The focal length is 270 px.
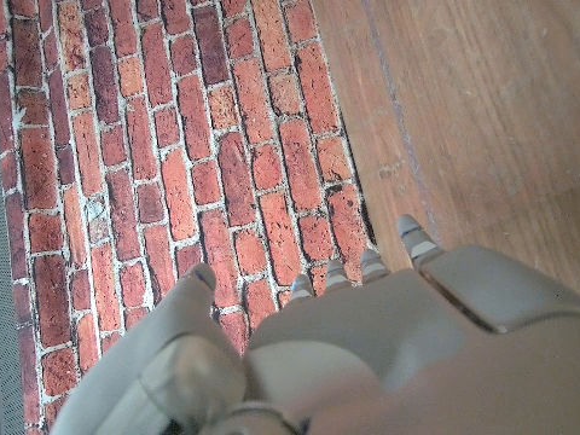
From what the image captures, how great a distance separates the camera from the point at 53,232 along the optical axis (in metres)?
0.635

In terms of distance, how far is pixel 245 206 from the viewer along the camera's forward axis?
563mm

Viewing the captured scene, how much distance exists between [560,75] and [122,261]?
0.693 m

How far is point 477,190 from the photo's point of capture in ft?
0.562

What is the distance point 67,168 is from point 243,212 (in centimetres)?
44.9

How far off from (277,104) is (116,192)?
1.316 ft

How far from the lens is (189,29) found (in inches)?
24.93

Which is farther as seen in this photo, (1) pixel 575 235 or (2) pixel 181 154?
(2) pixel 181 154

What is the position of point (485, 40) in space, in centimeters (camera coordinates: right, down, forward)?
(10.0, -8.3, 13.8)

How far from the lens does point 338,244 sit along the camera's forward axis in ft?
1.733

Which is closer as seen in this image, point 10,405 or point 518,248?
point 518,248

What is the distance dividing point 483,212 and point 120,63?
783mm

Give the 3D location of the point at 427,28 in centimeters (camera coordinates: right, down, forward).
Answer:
(9.5, -12.0, 18.7)

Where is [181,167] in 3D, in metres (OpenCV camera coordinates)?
(-0.235, -0.100, 0.595)

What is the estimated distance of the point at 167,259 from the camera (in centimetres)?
57.7

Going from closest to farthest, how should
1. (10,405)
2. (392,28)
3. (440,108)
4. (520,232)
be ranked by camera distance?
1. (520,232)
2. (440,108)
3. (392,28)
4. (10,405)

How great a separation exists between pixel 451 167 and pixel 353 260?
34.3 cm

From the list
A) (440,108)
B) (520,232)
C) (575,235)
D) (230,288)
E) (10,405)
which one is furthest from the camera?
(10,405)

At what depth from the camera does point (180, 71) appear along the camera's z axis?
623mm

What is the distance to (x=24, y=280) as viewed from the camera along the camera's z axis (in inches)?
23.77

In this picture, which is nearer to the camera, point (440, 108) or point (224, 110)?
point (440, 108)

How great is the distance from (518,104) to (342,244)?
413mm

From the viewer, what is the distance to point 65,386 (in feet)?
1.911
